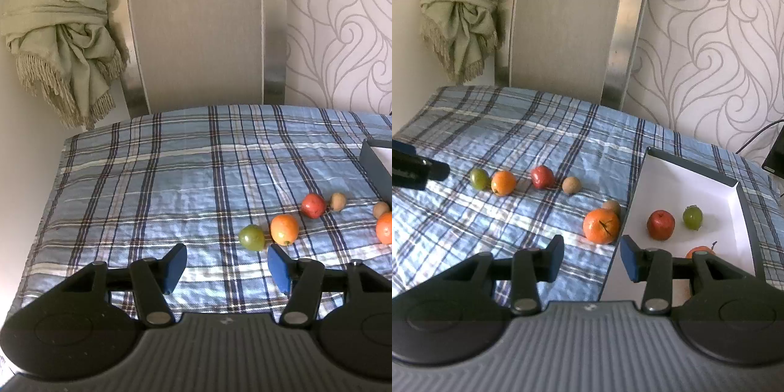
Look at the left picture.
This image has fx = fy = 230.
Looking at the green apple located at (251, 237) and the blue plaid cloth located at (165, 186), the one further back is the blue plaid cloth.
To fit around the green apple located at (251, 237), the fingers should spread 1 in.
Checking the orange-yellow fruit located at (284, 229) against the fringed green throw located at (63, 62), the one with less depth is the orange-yellow fruit.
